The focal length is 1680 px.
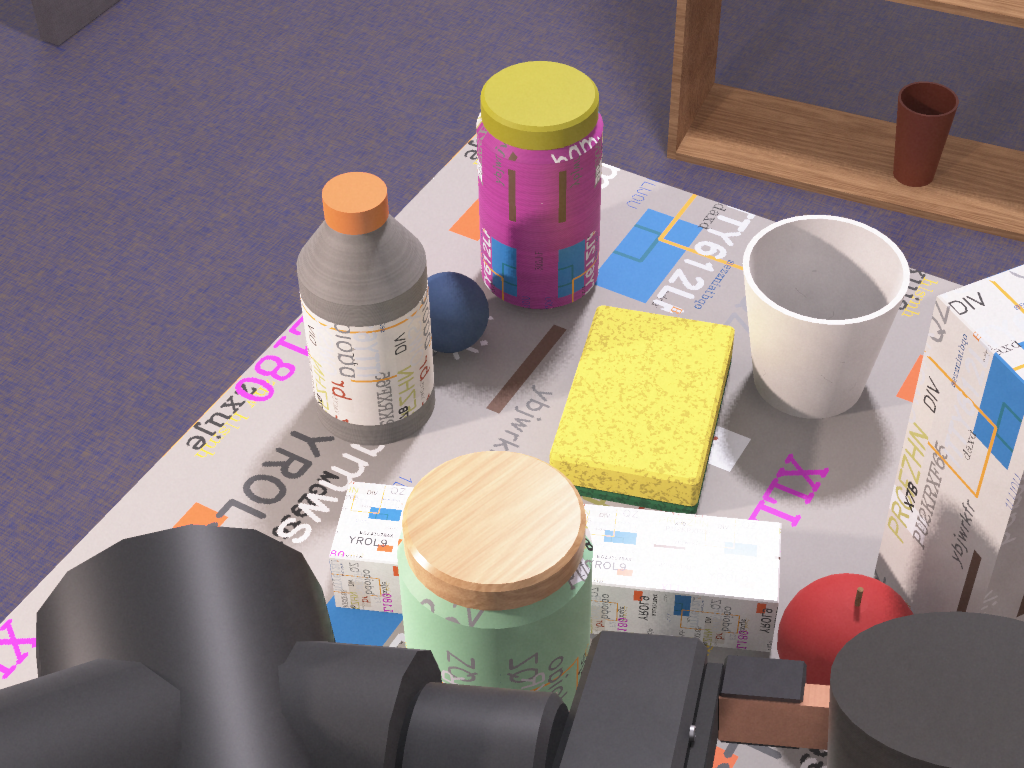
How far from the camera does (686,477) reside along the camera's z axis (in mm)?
799

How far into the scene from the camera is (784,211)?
2.045 meters

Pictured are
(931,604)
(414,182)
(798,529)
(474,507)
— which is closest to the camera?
(474,507)

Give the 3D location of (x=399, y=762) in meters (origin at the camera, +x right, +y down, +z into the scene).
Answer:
(-0.033, 0.112, 0.498)

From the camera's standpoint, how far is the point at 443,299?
868mm

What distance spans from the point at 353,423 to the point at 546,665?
0.236m

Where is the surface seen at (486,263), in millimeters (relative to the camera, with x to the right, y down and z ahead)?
(-14, -65, 913)

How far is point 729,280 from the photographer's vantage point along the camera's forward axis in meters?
0.935

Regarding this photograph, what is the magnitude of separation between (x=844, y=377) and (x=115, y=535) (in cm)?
36.5

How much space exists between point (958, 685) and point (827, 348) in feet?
1.175

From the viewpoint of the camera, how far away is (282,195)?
2079mm

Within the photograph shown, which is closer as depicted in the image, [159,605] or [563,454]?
[159,605]

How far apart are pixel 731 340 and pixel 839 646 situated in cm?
21.4

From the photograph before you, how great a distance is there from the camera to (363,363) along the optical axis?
0.809m

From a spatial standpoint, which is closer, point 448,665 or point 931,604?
point 448,665

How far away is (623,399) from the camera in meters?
0.836

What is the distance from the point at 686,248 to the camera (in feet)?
3.132

